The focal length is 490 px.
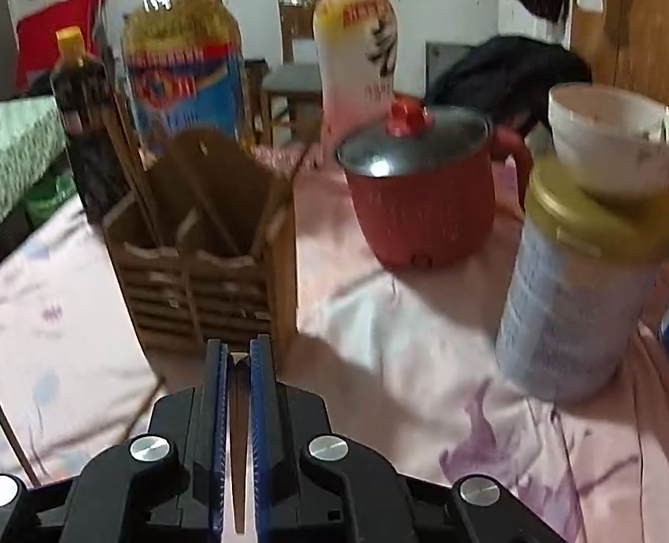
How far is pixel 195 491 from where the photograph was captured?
75 millimetres

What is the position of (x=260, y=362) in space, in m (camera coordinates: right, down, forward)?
(-0.017, 0.022, 0.113)

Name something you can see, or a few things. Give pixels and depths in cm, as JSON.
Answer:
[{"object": "slatted wooden utensil holder", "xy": [216, 278], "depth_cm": 36.1}]

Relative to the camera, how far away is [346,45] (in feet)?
1.726

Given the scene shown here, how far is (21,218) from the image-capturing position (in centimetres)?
183.3

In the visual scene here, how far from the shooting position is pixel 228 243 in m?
0.389

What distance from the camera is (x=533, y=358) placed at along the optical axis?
37.6cm

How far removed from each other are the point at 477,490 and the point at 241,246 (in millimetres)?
337

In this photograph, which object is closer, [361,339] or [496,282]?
[361,339]

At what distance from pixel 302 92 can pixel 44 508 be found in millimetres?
2307

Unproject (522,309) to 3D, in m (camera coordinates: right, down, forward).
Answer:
(0.154, 0.032, 0.377)

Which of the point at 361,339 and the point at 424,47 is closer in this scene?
the point at 361,339

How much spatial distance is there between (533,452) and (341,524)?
0.333 metres

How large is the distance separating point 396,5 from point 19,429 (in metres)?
2.490

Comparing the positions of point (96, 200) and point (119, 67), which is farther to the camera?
point (119, 67)

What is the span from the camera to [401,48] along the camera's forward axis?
93.86 inches

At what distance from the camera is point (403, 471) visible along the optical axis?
0.340 metres

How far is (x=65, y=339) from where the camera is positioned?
436 millimetres
